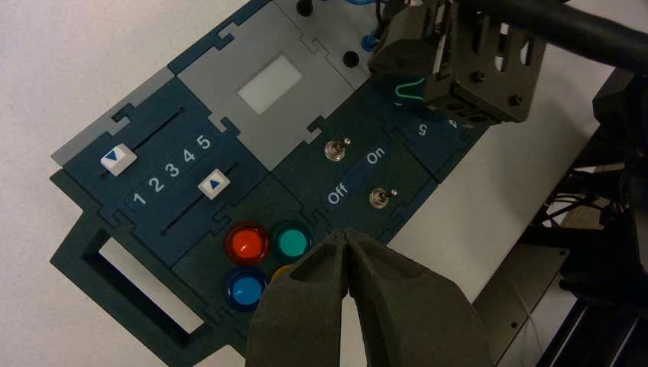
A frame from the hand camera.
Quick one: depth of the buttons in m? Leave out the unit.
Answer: 0.241
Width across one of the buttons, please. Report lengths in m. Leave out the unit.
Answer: 0.032
